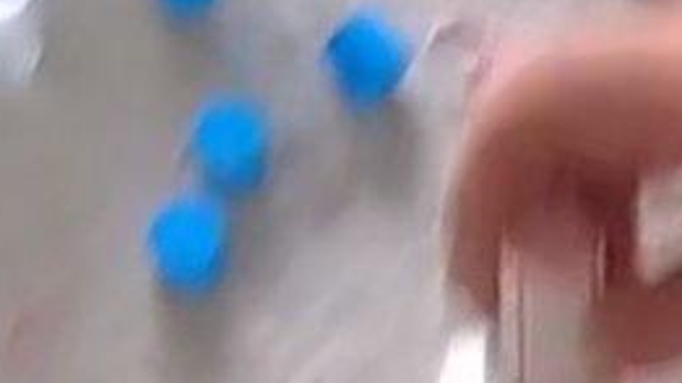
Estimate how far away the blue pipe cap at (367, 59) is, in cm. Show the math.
Opposite edges: (367, 9), (367, 109)
Physical size ≈ 3.1 cm
Apparent size = 109 − 9 = 100 px
Focal length ≈ 1740 px
Depth = focal length × physical size ÷ apparent size = 1740 × 3.1 ÷ 100 = 53.9 cm
